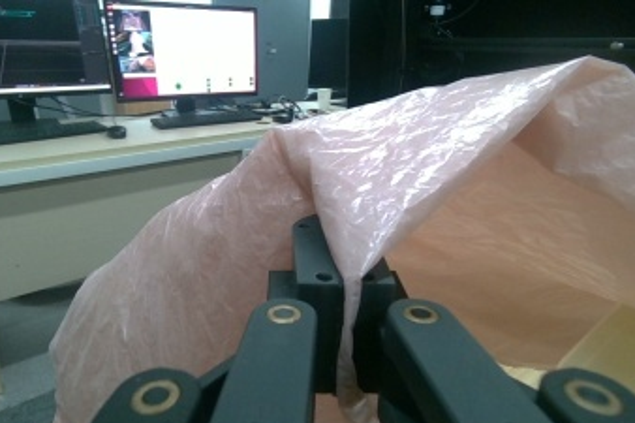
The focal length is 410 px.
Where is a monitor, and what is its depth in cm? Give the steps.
Location: (185, 44)
Opposite edges: (111, 56), (256, 56)
Size in pixels = 256 − 111 = 145 px
Physical size ≈ 59.1 cm
Distance from the camera = focal length × physical size / size in pixels = 410 × 59.1 / 145 = 167.1 cm
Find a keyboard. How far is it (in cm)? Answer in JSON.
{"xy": [8, 136], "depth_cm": 126.5}
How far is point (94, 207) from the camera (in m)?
1.262
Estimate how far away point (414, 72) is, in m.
1.387
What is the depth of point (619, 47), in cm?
96.0
